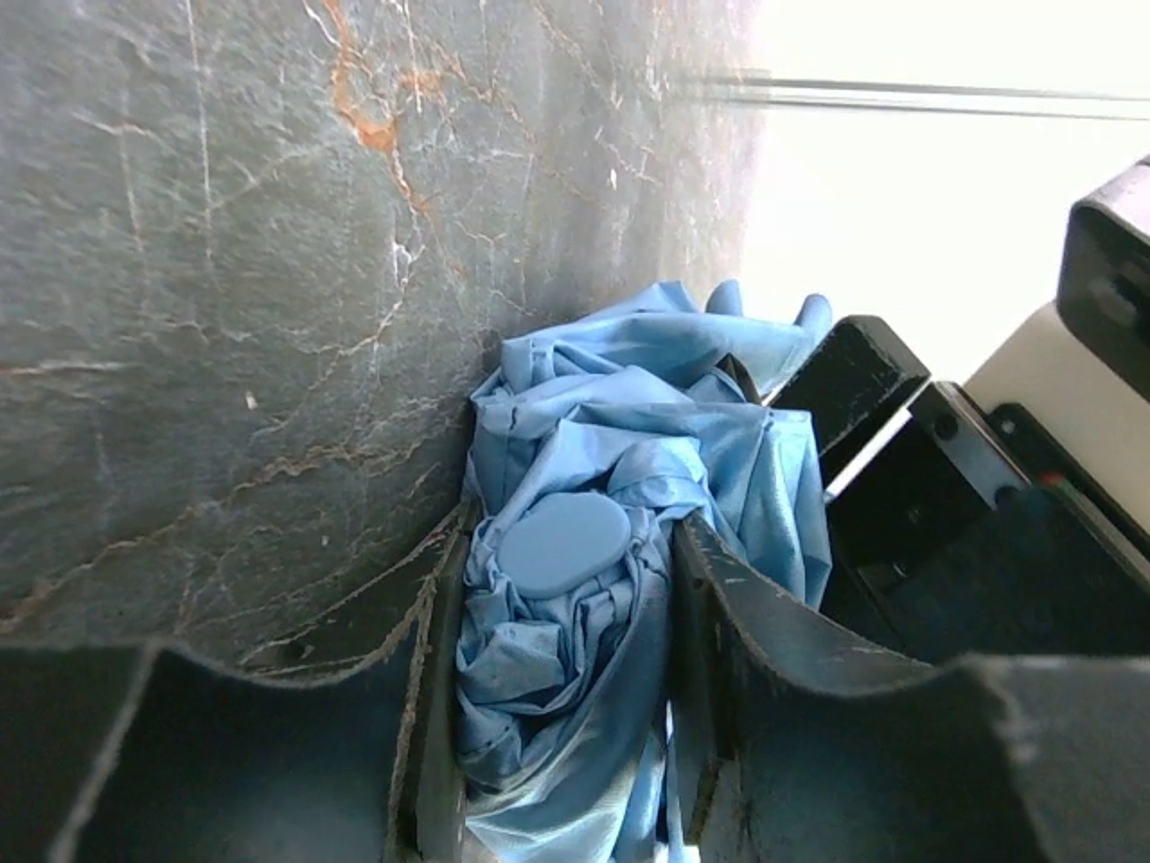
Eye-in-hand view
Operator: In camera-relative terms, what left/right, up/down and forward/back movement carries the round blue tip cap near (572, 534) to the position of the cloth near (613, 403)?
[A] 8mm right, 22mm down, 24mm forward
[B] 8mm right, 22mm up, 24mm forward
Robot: B
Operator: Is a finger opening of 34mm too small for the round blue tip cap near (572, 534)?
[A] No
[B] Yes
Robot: A
